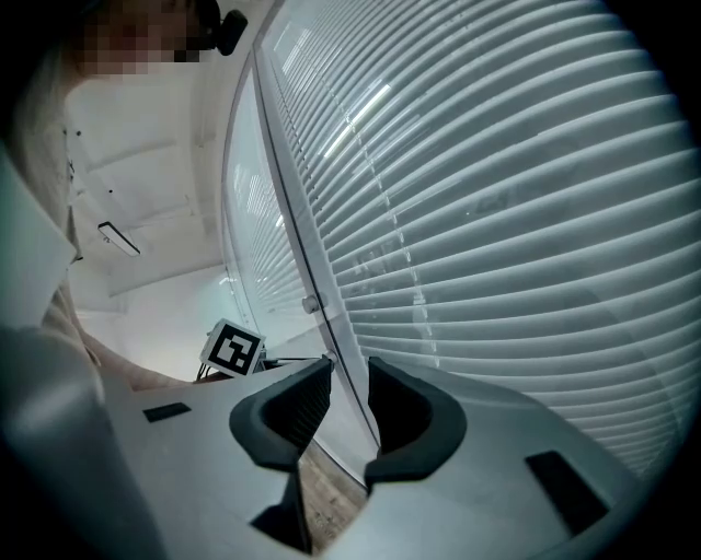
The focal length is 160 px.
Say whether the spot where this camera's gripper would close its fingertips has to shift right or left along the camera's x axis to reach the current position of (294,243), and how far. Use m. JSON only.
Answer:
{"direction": "left", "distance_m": 0.099}

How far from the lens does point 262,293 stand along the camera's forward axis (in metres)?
0.723

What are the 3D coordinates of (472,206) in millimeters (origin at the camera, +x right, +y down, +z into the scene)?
(108, -62, 120)

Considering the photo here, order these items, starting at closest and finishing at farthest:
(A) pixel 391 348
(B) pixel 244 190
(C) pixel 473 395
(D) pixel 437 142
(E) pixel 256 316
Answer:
(D) pixel 437 142, (C) pixel 473 395, (A) pixel 391 348, (B) pixel 244 190, (E) pixel 256 316

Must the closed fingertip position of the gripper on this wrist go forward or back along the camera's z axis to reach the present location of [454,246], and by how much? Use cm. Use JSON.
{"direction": "forward", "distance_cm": 3.6}

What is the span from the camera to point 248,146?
1.577 feet

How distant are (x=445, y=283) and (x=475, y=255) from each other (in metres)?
0.042

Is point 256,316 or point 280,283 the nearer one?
point 280,283

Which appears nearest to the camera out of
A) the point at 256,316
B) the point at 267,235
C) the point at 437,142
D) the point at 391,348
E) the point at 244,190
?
the point at 437,142

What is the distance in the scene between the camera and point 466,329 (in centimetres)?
14.8

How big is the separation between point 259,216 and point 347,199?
422 mm

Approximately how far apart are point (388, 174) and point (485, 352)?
223 mm

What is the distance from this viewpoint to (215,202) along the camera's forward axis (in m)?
1.504

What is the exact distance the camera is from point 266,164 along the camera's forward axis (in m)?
0.368

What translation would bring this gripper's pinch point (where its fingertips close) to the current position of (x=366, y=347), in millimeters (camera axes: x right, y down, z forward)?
(35, 71, 168)

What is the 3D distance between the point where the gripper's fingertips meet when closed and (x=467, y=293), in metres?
0.131

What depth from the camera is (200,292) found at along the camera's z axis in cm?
303.3

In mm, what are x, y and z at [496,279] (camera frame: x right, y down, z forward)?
(130, 3, 119)

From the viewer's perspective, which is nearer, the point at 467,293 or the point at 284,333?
the point at 467,293

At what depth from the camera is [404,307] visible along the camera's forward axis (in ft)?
0.663

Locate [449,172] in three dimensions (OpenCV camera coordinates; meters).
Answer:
(0.092, -0.097, 0.125)

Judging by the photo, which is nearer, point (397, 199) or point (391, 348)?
point (397, 199)

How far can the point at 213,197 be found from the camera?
4.629 ft

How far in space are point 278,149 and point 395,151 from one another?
0.919 ft

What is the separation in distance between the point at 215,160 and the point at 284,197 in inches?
57.67

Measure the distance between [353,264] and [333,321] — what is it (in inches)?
4.34

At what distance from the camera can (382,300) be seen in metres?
0.226
